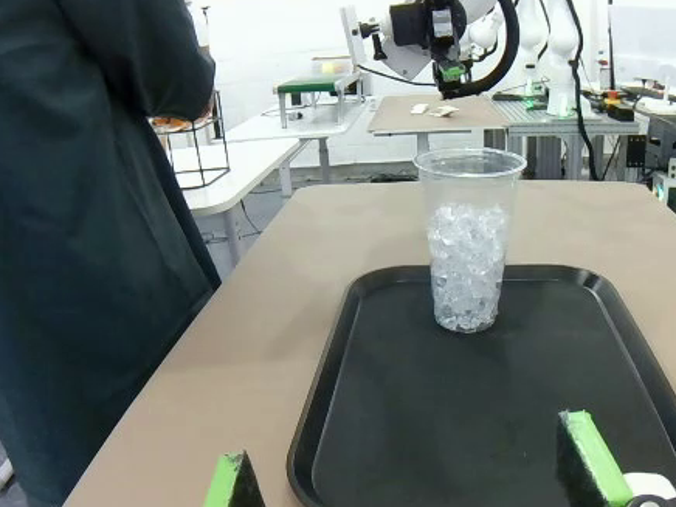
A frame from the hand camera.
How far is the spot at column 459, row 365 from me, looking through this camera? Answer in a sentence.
In camera coordinates, the spot at column 459, row 365 has a depth of 43.7cm.
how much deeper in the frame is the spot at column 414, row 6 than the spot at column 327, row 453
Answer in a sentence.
The distance from the camera to the spot at column 414, row 6 exceeds that to the spot at column 327, row 453 by 26.3cm.
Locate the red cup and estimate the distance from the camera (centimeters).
This image doesn't seem to have a red cup in it.
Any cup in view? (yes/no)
yes
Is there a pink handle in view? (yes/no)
no
